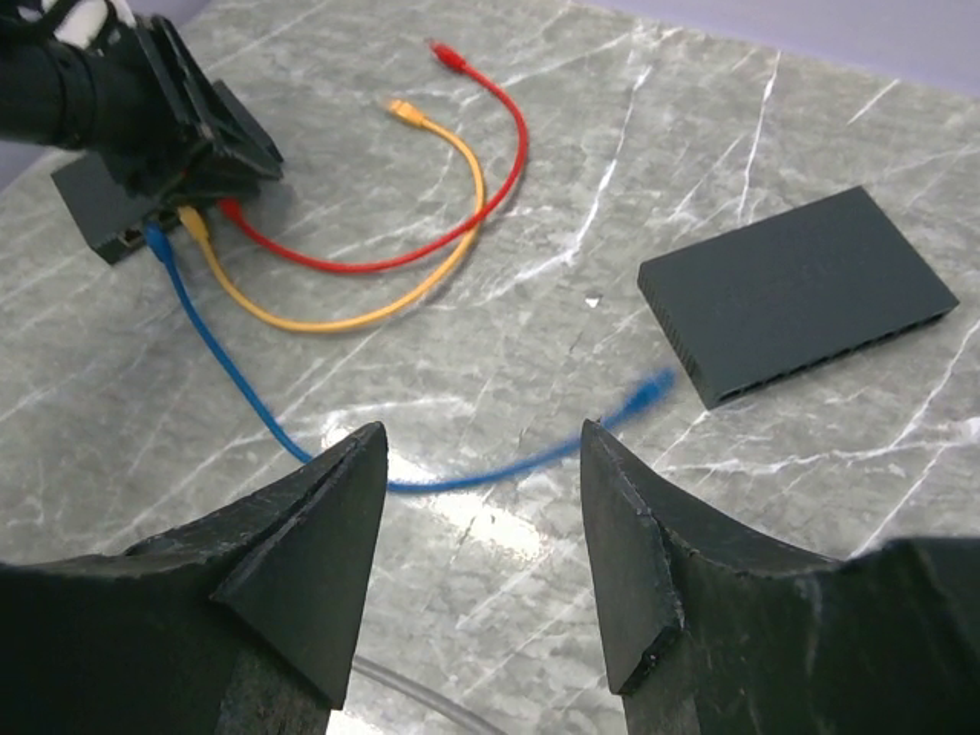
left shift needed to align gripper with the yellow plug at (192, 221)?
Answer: Yes
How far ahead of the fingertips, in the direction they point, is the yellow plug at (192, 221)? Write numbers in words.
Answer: Two hundred eighty millimetres
